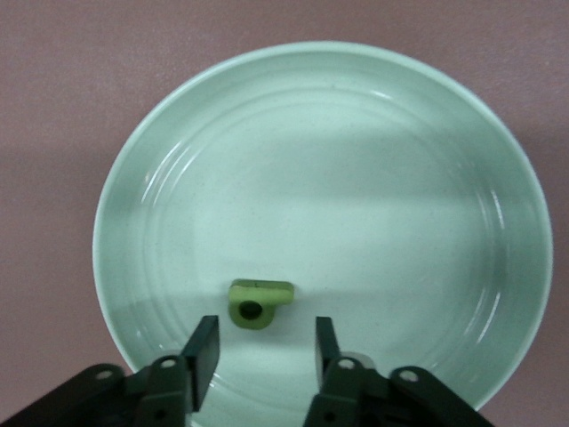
1. Distance of the green plate at (356, 177) from the gripper fingertips? Answer in a sentence.
It's 9.1 centimeters.
